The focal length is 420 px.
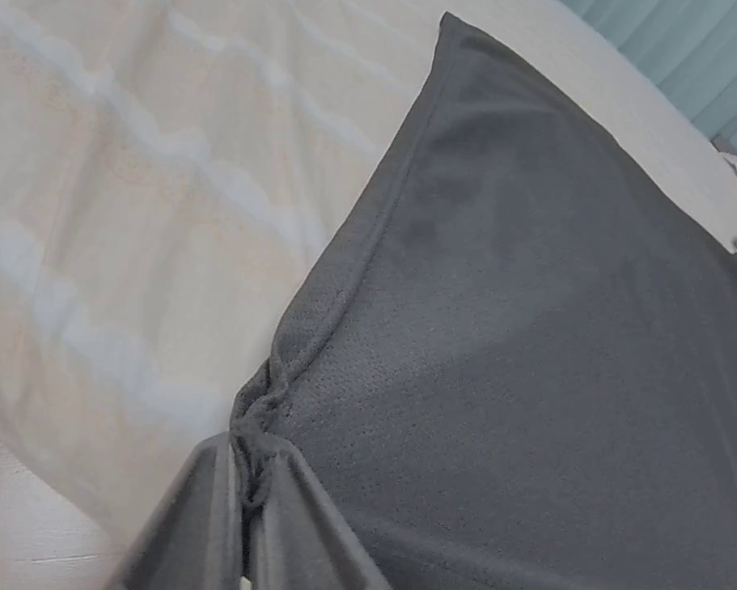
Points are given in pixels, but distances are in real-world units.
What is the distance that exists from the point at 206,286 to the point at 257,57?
5.24 inches

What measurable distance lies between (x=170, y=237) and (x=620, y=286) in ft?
0.839

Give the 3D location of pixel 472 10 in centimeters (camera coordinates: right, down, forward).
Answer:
(14.0, -32.3, 43.5)

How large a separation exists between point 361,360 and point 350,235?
0.050 metres

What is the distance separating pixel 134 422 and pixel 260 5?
24.1 centimetres

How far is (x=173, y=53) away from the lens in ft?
0.528

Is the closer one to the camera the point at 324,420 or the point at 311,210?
the point at 324,420

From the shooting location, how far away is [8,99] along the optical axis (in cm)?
10.9

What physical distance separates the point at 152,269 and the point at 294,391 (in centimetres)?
5.9

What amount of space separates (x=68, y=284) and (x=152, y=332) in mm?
30

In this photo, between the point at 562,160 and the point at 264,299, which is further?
the point at 562,160

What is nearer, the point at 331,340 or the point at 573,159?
the point at 331,340

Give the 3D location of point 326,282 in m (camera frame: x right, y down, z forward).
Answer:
(-0.015, -0.004, 0.151)

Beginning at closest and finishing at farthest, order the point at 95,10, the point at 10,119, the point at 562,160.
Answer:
the point at 10,119
the point at 95,10
the point at 562,160

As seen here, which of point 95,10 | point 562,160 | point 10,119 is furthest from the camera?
point 562,160

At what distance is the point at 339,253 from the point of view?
0.523 ft

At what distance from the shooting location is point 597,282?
9.55 inches

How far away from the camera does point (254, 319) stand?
0.133 m

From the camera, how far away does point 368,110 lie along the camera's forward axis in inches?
8.61

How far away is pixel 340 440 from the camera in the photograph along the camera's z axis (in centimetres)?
13.0

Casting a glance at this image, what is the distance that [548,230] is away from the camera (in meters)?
0.239

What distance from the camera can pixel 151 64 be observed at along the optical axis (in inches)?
5.96

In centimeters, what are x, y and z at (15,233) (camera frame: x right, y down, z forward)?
(-10.9, -1.6, 10.0)
